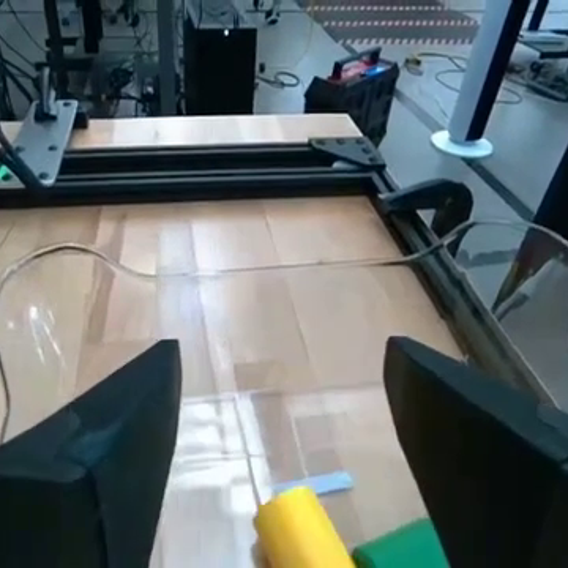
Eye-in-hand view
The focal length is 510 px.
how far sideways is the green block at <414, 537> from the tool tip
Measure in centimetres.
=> Right 6.2 centimetres.
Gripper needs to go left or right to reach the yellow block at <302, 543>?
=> Right.
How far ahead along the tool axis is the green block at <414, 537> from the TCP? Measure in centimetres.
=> Around 6.1 centimetres.
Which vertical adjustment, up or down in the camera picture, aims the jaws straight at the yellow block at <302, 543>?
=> Down.
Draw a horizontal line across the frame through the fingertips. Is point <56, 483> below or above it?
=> Below.
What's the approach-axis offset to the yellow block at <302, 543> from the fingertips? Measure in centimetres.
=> Around 6.0 centimetres.
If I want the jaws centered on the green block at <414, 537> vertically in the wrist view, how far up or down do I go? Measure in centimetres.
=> Down 11.2 centimetres.
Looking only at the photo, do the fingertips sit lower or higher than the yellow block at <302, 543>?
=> Higher.
